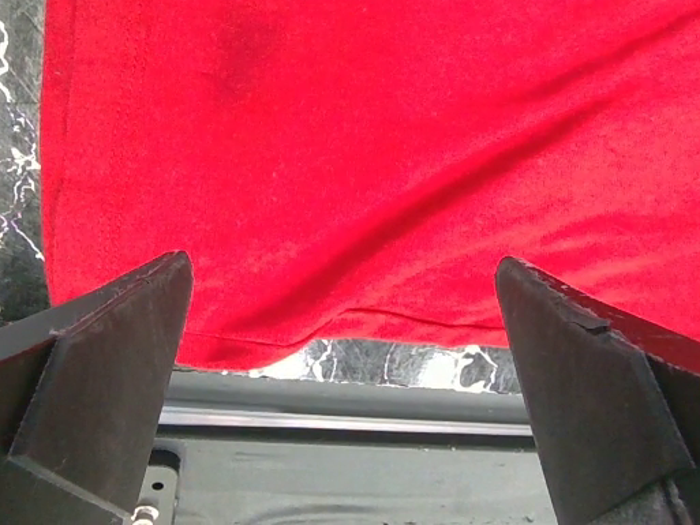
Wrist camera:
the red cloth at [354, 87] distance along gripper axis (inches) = 4
